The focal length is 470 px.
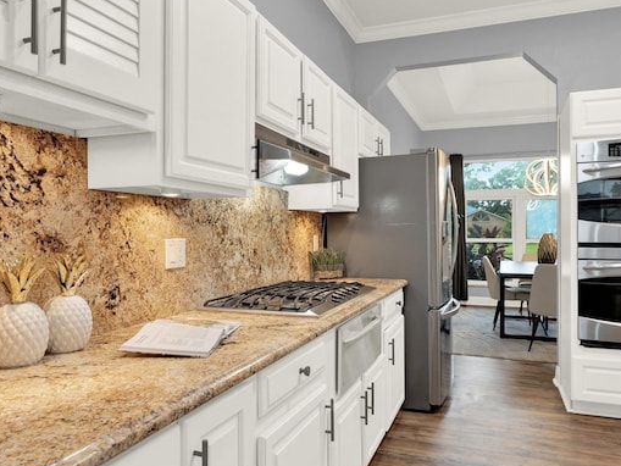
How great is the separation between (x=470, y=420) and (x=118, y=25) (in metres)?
2.96

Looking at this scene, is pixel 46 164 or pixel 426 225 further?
pixel 426 225

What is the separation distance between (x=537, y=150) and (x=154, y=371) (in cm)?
694

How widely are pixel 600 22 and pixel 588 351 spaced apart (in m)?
2.43

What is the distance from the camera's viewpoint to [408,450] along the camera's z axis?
2.65 meters

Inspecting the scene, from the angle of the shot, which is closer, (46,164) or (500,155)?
(46,164)

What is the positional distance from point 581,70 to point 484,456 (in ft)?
9.41

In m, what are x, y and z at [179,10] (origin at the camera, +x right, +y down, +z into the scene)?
(-0.39, -0.67, 1.43)

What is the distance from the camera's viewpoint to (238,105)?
174 cm

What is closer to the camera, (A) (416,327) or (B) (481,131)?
(A) (416,327)

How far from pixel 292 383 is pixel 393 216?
6.56 feet

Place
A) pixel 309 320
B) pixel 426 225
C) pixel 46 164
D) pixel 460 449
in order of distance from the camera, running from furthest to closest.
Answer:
pixel 426 225 → pixel 460 449 → pixel 309 320 → pixel 46 164

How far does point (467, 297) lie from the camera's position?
747 centimetres

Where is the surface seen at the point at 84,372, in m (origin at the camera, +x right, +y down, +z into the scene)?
(-0.53, 0.33, 1.14)

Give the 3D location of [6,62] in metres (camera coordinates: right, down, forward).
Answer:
(-0.59, -0.33, 0.93)

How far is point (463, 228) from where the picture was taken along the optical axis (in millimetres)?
7205

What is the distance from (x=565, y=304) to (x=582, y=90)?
1599mm

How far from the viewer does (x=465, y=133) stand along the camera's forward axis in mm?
7219

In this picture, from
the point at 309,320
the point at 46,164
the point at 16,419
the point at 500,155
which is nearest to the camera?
the point at 16,419

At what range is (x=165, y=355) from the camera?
128 centimetres

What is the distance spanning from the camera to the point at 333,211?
3299 mm

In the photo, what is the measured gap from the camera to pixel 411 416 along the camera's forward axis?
315 centimetres

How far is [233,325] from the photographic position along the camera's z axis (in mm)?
1582
